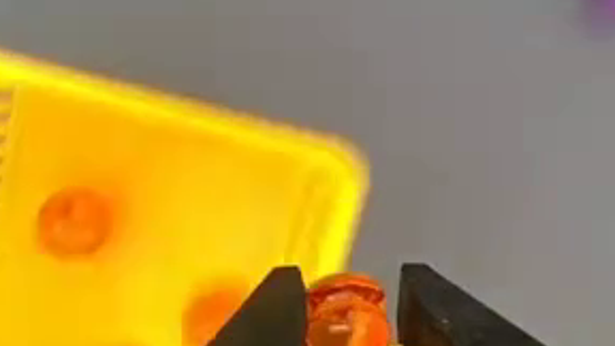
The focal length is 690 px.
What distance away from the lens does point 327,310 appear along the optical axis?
0.297 feet

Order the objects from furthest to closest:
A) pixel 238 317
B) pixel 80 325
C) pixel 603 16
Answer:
pixel 80 325
pixel 603 16
pixel 238 317

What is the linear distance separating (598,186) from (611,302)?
0.129 feet

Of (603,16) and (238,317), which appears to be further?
(603,16)

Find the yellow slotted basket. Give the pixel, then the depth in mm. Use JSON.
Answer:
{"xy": [7, 270], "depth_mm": 228}

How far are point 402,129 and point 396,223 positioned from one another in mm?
30

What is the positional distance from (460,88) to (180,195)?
9.3cm

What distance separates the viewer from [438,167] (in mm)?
219

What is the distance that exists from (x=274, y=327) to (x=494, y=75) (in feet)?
0.49

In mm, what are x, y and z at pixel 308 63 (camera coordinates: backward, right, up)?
(-213, 0, 33)

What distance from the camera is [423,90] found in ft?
0.70

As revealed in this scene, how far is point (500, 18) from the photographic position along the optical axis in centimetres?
20.8

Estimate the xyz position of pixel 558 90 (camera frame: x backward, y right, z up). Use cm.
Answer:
(-21.2, 7.5, 2.5)

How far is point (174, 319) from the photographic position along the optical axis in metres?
0.23

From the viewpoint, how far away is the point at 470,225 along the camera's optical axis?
0.729 feet

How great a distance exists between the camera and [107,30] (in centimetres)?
21.3

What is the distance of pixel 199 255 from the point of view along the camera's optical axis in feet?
0.74

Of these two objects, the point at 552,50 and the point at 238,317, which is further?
the point at 552,50
